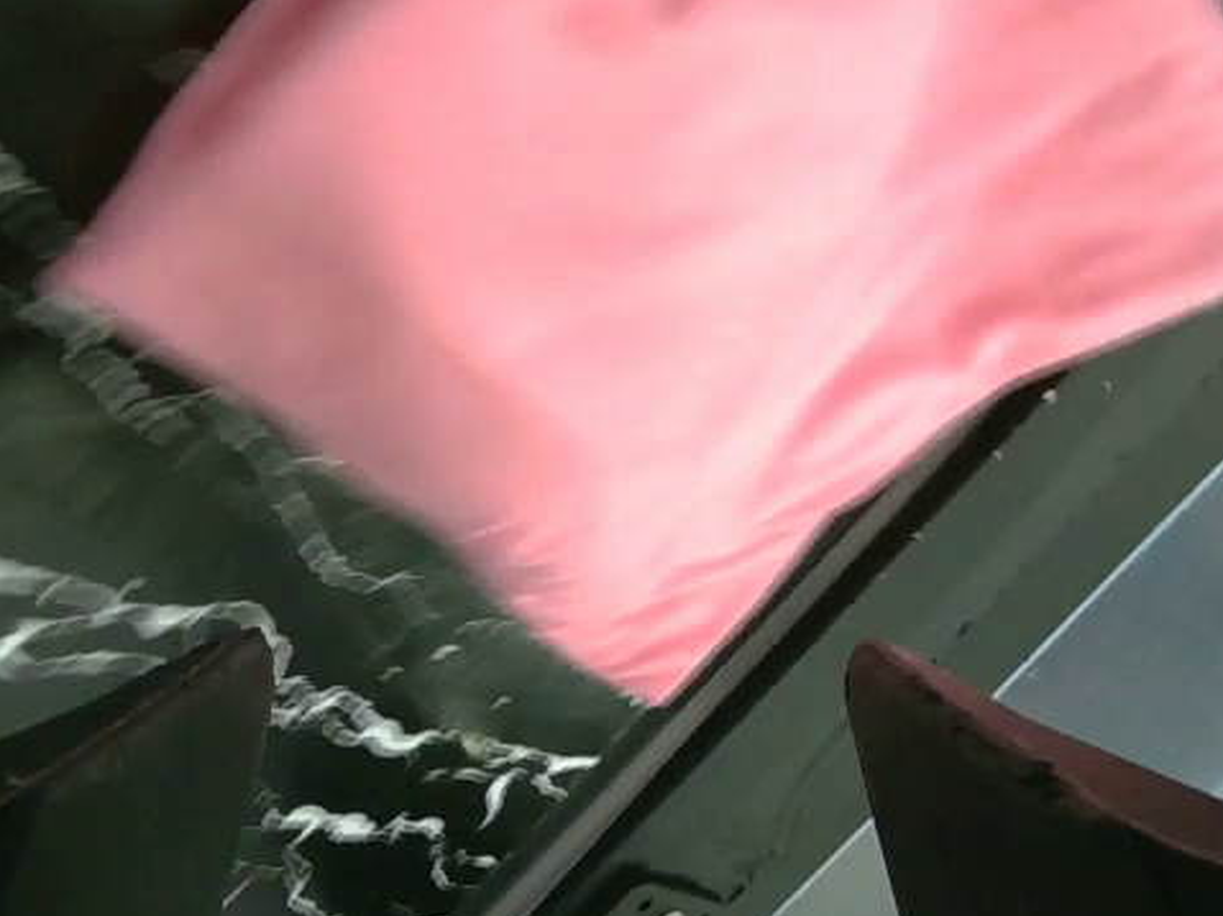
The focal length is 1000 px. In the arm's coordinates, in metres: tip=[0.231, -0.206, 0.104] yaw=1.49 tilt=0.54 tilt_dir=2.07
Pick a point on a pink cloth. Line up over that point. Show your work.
Pink cloth: pixel (615, 226)
Going straight down, the gripper lands at: (432, 490)
Error right in the picture ~ 0.035 m
Error up in the picture ~ 0.047 m
Picture right, in the arm's axes = (cos(yaw), sin(yaw)) = (cos(1.49), sin(1.49)) = (0.081, 0.997)
Picture up, in the arm's axes = (-sin(yaw), cos(yaw)) = (-0.997, 0.081)
Move = error right * picture right + error up * picture up = 0.035 * (0.081, 0.997) + 0.047 * (-0.997, 0.081) = (-0.044, 0.039) m
Target = tip + move = (0.231, -0.206) + (-0.044, 0.039) = (0.187, -0.167) m
Distance to move = sqrt((-0.044)**2 + 0.039**2) = 0.059 m
Lined up to begin with (within 0.02 m)? 0.059 >= 0.02, so no
